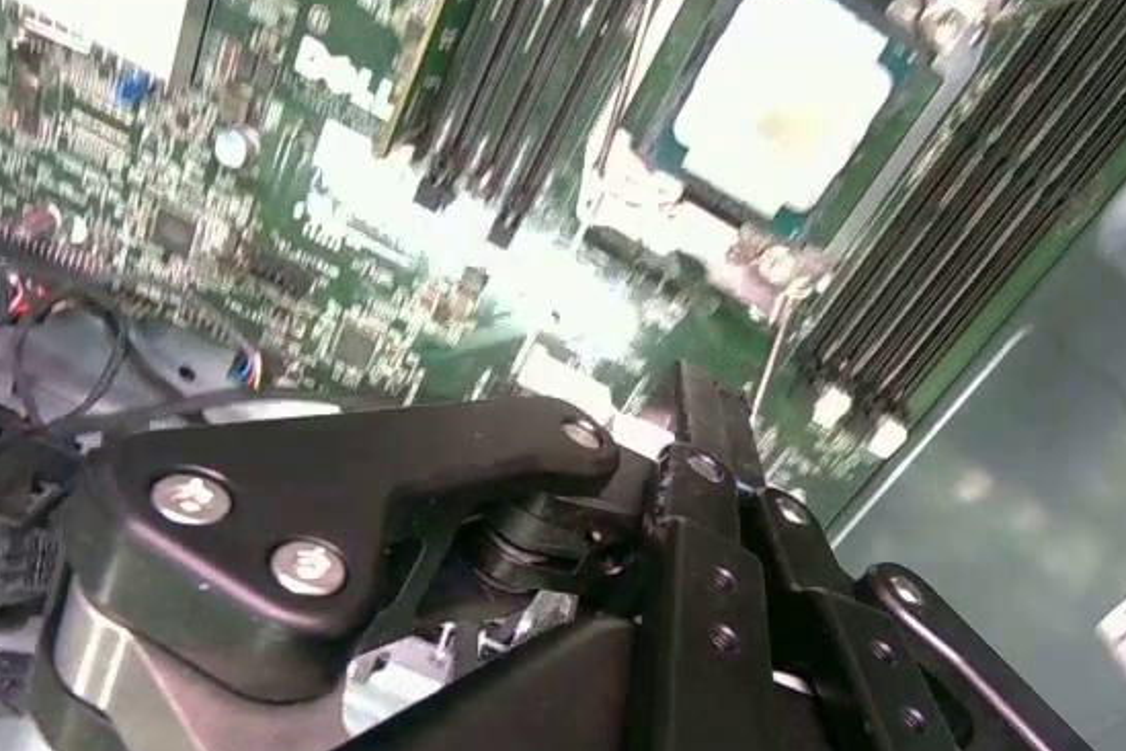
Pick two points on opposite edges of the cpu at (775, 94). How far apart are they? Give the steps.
Physical size ≈ 4.4 cm
Edge pixels: (710, 52), (855, 145)
Size in pixels = √((855 - 710)² + (145 - 52)²) = 172 px
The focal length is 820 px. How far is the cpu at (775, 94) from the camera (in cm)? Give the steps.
Depth = focal length × physical size / size in pixels = 820 × 4.4 / 172 = 21.0 cm
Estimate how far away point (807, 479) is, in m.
0.271
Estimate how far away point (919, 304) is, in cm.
23.4
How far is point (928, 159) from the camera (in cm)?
21.6
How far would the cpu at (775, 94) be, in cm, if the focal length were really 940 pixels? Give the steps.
Depth = focal length × physical size / size in pixels = 940 × 4.4 / 172 = 24.0 cm
